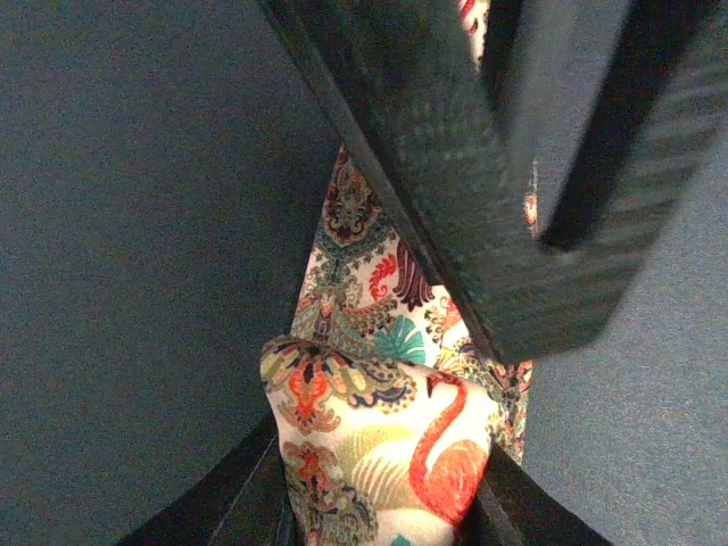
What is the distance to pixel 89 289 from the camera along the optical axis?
11.7cm

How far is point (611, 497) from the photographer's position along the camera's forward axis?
93 mm

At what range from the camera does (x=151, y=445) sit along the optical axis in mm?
105

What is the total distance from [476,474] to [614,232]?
0.039 m

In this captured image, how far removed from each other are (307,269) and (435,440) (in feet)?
0.184

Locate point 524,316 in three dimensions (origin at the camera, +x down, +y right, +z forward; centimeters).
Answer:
(0.5, 2.0, 5.5)

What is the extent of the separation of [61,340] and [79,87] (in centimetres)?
7.8

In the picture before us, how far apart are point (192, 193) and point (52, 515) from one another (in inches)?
3.31

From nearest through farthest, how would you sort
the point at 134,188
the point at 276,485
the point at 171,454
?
the point at 276,485
the point at 171,454
the point at 134,188

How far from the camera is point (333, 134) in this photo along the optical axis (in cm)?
12.2

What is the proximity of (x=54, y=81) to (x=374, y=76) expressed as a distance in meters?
0.144

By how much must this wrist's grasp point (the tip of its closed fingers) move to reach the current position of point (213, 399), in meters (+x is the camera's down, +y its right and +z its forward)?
(-0.004, -0.037, 0.011)

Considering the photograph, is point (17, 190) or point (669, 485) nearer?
point (669, 485)

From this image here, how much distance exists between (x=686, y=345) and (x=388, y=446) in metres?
0.078

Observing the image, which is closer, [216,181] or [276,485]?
[276,485]

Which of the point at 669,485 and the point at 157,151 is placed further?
the point at 157,151

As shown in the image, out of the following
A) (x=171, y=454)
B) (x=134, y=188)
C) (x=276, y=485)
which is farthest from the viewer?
(x=134, y=188)

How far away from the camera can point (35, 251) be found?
0.121m

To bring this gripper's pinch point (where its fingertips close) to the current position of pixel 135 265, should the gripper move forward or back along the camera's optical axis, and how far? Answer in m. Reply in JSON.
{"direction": "forward", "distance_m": 0.022}

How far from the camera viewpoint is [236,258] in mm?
115

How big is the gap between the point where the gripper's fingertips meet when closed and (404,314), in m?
0.026

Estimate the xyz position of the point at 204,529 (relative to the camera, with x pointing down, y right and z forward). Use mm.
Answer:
(29, -19, 51)

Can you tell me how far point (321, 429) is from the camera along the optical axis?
6.9 centimetres

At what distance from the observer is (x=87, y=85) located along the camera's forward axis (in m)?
0.134

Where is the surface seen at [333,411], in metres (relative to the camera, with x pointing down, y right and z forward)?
(0.021, -0.005, 0.068)

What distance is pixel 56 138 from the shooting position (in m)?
0.130

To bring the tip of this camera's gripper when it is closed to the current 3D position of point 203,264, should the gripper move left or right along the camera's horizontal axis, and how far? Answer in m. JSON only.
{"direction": "left", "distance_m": 0.043}
